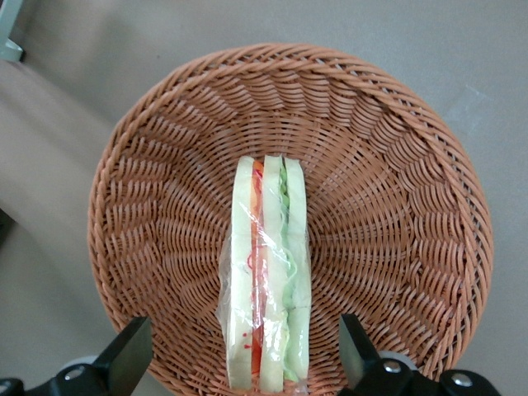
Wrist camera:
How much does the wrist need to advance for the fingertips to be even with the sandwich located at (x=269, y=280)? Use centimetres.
Approximately 1.9 cm.
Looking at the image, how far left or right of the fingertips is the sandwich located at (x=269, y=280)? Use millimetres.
Looks like 14 mm right.
